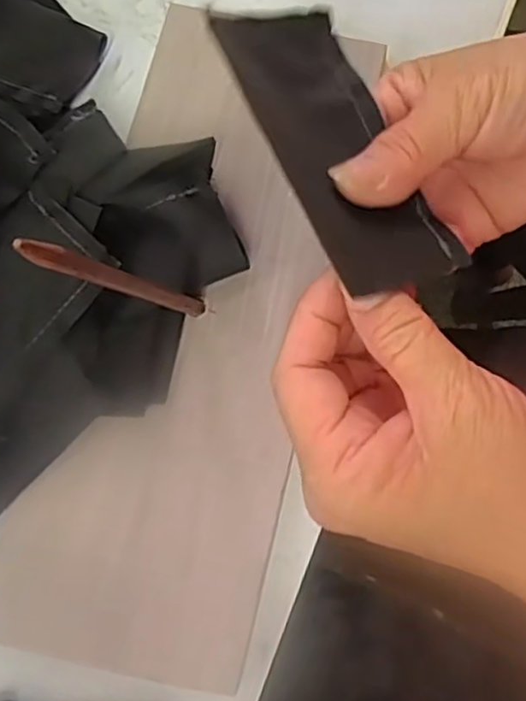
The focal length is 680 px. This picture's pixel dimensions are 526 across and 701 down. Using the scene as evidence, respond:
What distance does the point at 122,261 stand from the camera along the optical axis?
0.313 meters

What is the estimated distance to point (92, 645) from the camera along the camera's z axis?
0.337 m

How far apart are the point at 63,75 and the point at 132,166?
0.291 feet

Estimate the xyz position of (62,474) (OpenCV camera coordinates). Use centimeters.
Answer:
(-8.7, 5.1, 33.8)

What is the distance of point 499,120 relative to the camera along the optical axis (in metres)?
0.202

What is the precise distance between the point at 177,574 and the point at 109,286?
13.0 centimetres

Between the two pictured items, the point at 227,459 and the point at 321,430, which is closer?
the point at 321,430

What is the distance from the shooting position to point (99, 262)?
0.308 m

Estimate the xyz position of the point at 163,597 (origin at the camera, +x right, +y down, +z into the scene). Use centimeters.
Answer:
(-4.0, 10.3, 33.3)

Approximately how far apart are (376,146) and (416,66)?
0.152ft

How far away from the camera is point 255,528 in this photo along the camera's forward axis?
32.9cm

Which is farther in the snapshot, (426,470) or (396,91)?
(396,91)

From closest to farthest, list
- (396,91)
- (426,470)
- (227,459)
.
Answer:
(426,470) < (396,91) < (227,459)

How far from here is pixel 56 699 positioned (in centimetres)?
35.6

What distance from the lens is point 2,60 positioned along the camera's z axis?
361 mm

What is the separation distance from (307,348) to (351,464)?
35 millimetres

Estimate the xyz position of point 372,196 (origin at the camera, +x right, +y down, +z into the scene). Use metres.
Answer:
(0.034, -0.048, 0.205)

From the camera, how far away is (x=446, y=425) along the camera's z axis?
0.180 metres

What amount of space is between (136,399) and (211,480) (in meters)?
0.050

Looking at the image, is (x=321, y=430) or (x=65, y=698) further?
(x=65, y=698)

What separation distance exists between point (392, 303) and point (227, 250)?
0.131 m

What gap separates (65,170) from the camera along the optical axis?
0.321 metres

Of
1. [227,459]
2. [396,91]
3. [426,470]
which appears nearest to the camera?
[426,470]
